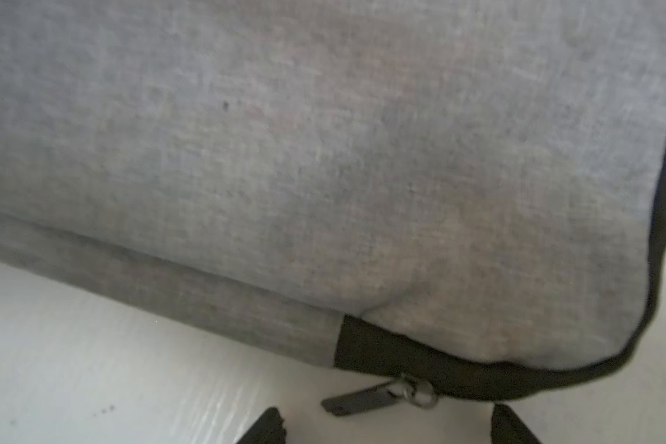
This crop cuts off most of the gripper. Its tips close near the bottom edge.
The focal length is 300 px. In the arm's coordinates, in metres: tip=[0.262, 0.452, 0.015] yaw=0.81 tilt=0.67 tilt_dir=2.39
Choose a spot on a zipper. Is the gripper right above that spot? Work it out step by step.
Zipper: pixel (408, 389)
Where the gripper would land: (376, 416)
Error right in the picture ≈ 0.010 m
Error up in the picture ≈ 0.012 m
Picture right, in the arm's axes = (cos(yaw), sin(yaw)) = (cos(0.81), sin(0.81)) = (0.689, 0.724)
Picture up, in the arm's axes = (-sin(yaw), cos(yaw)) = (-0.724, 0.689)
Move = error right × picture right + error up × picture up = 0.010 × (0.689, 0.724) + 0.012 × (-0.724, 0.689) = (-0.002, 0.016) m
Target = tip + move = (0.262, 0.452) + (-0.002, 0.016) = (0.260, 0.468) m
Distance to move = √((-0.002)² + 0.016²) = 0.016 m
Lined up (within 0.02 m)? 0.016 < 0.02, so yes
